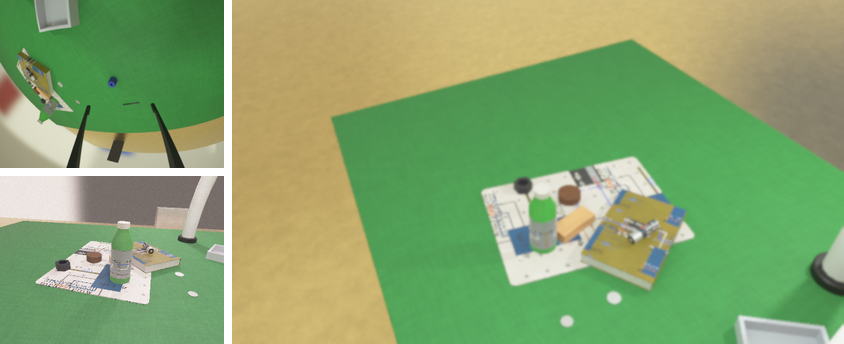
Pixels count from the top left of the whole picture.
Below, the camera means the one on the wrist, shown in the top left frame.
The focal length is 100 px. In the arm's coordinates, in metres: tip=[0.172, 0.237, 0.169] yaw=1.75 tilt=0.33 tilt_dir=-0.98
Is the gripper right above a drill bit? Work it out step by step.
Drill bit: at (130, 103)
Going straight down, the gripper lands at: (132, 65)
Gap right in the image ≈ 0.010 m (as if seen from straight overhead; perspective puts the point's pixel left of the landing spot)
Gap up in the image ≈ -0.127 m
Image right, in the arm's axes = (cos(yaw), sin(yaw)) = (cos(1.75), sin(1.75)) = (-0.178, 0.984)
Image up, in the arm's axes = (-sin(yaw), cos(yaw)) = (-0.984, -0.178)
Move = gap right × image right + gap up × image up = 0.010 × (-0.178, 0.984) + (-0.127) × (-0.984, -0.178) = (0.123, 0.032) m
Goal = tip + move = (0.172, 0.237) + (0.123, 0.032) = (0.295, 0.269) m
Length of the move = √(0.123² + 0.032²) = 0.127 m
Lined up (within 0.02 m)? 0.127 ≥ 0.02, so no
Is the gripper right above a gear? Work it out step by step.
Gear: at (112, 82)
Going straight down, the gripper lands at: (132, 65)
Gap right in the image ≈ -0.040 m
Gap up in the image ≈ -0.041 m
Image right, in the arm's axes = (cos(yaw), sin(yaw)) = (cos(1.75), sin(1.75)) = (-0.178, 0.984)
Image up, in the arm's axes = (-sin(yaw), cos(yaw)) = (-0.984, -0.178)
Move = gap right × image right + gap up × image up = -0.040 × (-0.178, 0.984) + (-0.041) × (-0.984, -0.178) = (0.047, -0.032) m
Goal = tip + move = (0.172, 0.237) + (0.047, -0.032) = (0.219, 0.205) m
Length of the move = √(0.047² + (-0.032)²) = 0.057 m
Lined up (within 0.02 m)? 0.057 ≥ 0.02, so no
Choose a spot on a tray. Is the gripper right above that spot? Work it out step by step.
Tray: at (56, 14)
Going straight down, the gripper lands at: (132, 65)
Gap right in the image ≈ -0.174 m
Gap up in the image ≈ 0.123 m
Image right, in the arm's axes = (cos(yaw), sin(yaw)) = (cos(1.75), sin(1.75)) = (-0.178, 0.984)
Image up, in the arm's axes = (-sin(yaw), cos(yaw)) = (-0.984, -0.178)
Move = gap right × image right + gap up × image up = -0.174 × (-0.178, 0.984) + 0.123 × (-0.984, -0.178) = (-0.090, -0.193) m
Goal = tip + move = (0.172, 0.237) + (-0.090, -0.193) = (0.082, 0.044) m
Length of the move = √((-0.090)² + (-0.193)²) = 0.213 m
Lined up (within 0.02 m)? 0.213 ≥ 0.02, so no
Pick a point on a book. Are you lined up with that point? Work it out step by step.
Book: at (38, 72)
Going straight down, the gripper lands at: (132, 65)
Gap right in the image ≈ -0.330 m
Gap up in the image ≈ -0.048 m
Image right, in the arm's axes = (cos(yaw), sin(yaw)) = (cos(1.75), sin(1.75)) = (-0.178, 0.984)
Image up, in the arm's axes = (-sin(yaw), cos(yaw)) = (-0.984, -0.178)
Move = gap right × image right + gap up × image up = -0.330 × (-0.178, 0.984) + (-0.048) × (-0.984, -0.178) = (0.106, -0.316) m
Goal = tip + move = (0.172, 0.237) + (0.106, -0.316) = (0.278, -0.079) m
Length of the move = √(0.106² + (-0.316)²) = 0.333 m
Lined up (within 0.02 m)? 0.333 ≥ 0.02, so no
